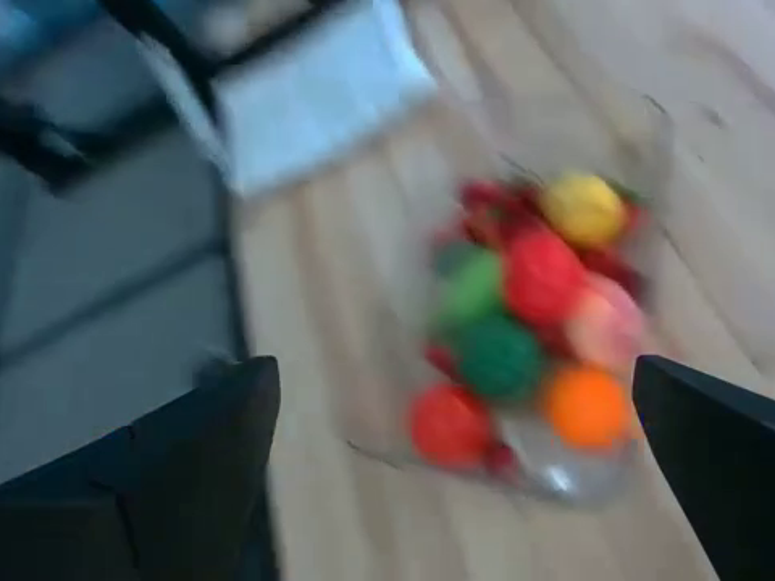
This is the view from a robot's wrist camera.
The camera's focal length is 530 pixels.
How far am I from the produce at pixel <530, 315>, measured at the fingertips? A rough figure will do. 0.24 meters.
